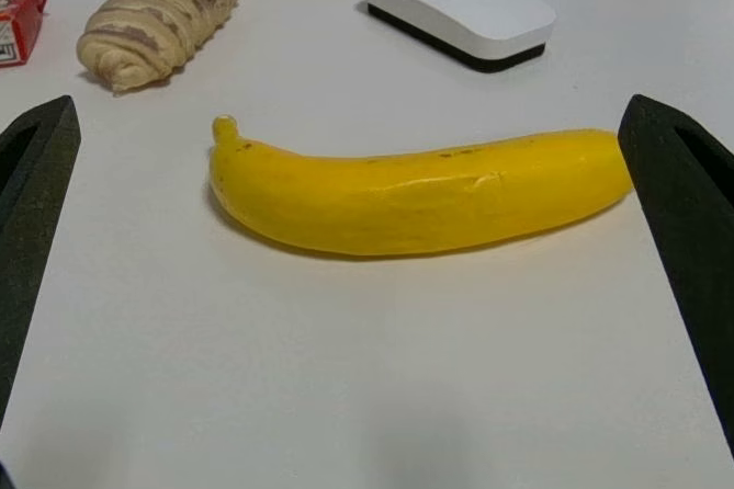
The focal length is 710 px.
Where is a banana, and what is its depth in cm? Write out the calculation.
Pixel: (414, 203)
Edge pixels: (210, 183), (620, 198)
Size in the image = sqrt((620 - 210)^2 + (198 - 183)^2) = 410 px
Real size ≈ 17.3 cm
Distance from the camera = focal length * real size / size in the image = 710 * 17.3 / 410 = 30.0 cm
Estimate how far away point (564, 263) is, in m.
0.28
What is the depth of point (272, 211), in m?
0.29
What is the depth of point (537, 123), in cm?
37.5
